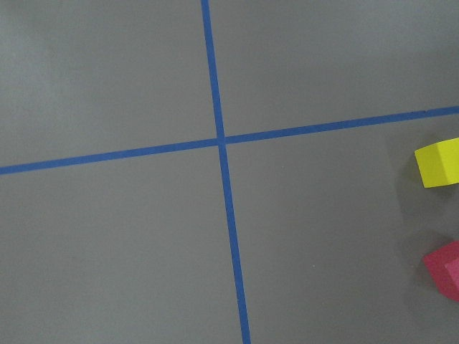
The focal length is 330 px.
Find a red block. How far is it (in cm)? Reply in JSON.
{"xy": [445, 269], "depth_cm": 39.0}
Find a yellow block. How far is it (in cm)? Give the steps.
Position in the image: (437, 163)
Edge pixels: (436, 143), (443, 186)
Size in pixels = sqrt((443 - 436)^2 + (186 - 143)^2) = 44 px
Physical size: about 5.3 cm
Distance = focal length * physical size / size in pixels = 330 * 5.3 / 44 = 39.8 cm
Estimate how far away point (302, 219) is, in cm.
43.7
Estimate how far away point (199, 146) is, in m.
0.45
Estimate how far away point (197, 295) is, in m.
0.43
